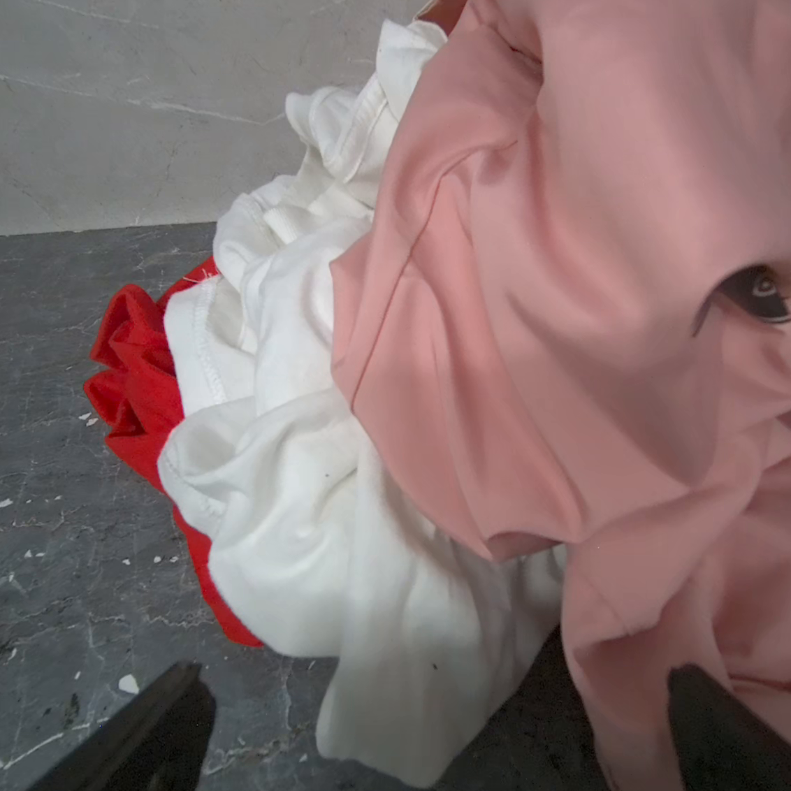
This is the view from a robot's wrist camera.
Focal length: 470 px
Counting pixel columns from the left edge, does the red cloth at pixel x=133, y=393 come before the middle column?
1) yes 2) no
1

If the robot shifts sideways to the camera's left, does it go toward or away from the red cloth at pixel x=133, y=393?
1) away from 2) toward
2

